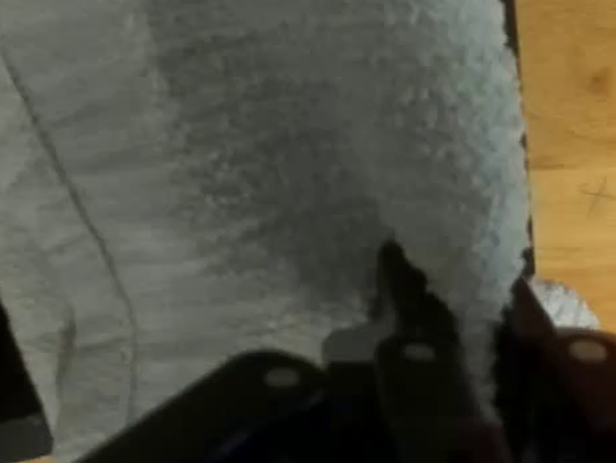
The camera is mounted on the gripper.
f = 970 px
How far apart are the spot at <451, 341> and the spot at <198, 369> in real space, point to point, in cm? A rough figure will do. Format: JSON
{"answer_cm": 5}
The spot at <168, 120> is how far from the camera, in cm? A rough figure will do. Format: JSON
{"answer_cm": 16}
Compute the depth of the spot at <54, 256> in camera coordinates. In cm, please. A rough figure will do. Format: JSON
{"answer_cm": 16}
How far from the camera would you say the spot at <198, 369> is, in cm? A rough figure will do. Format: JSON
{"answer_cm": 17}
Would you say the spot at <155, 48> lies more than 10 centimetres from where the camera is? Format: JSON
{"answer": true}
